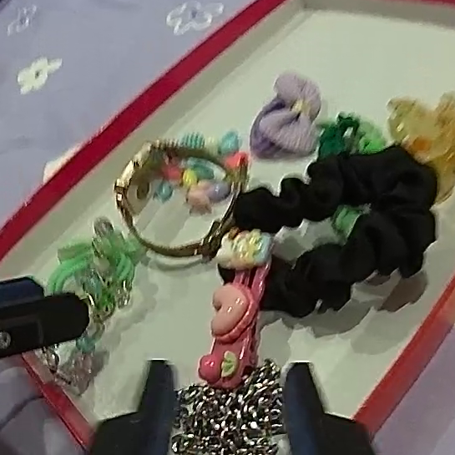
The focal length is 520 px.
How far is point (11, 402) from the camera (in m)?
0.209
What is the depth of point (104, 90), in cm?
34.7
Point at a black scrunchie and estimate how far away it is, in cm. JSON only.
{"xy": [391, 237], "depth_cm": 15.9}
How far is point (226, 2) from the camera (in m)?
0.356
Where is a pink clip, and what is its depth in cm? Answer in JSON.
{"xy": [234, 327], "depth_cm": 17.6}
